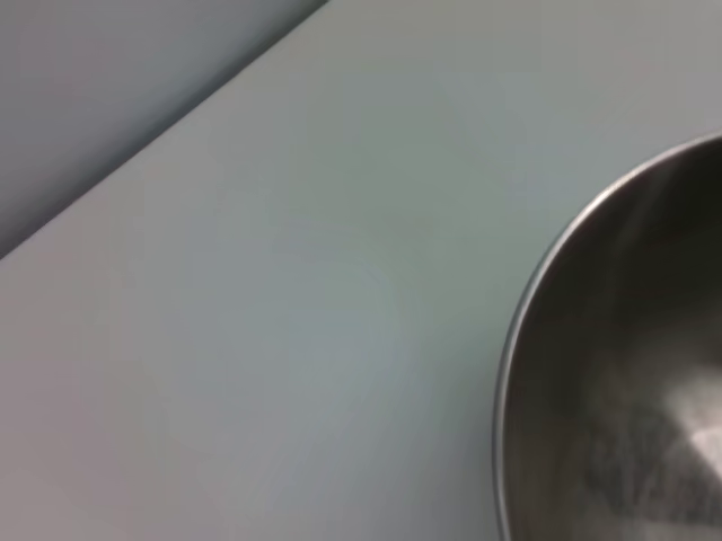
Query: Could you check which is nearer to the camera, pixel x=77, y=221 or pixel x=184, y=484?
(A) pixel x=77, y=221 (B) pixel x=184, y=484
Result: B
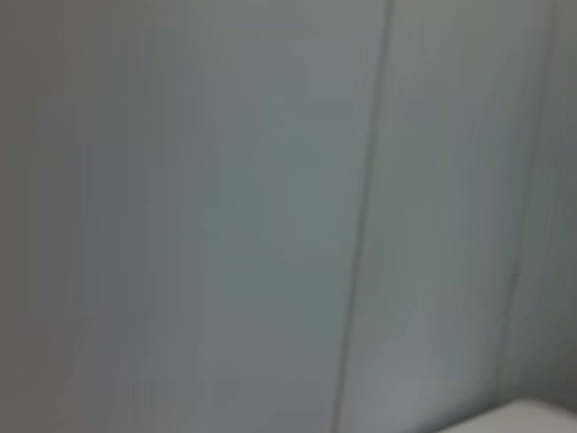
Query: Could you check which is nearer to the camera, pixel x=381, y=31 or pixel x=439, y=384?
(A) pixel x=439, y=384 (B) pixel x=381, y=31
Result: B
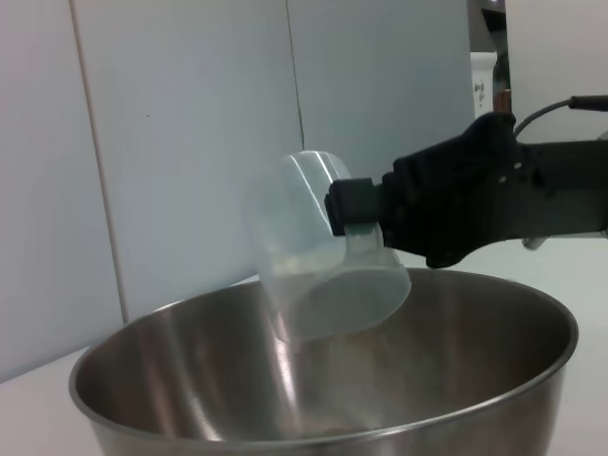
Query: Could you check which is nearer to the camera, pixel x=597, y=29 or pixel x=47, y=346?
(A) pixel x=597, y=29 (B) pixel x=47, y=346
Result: B
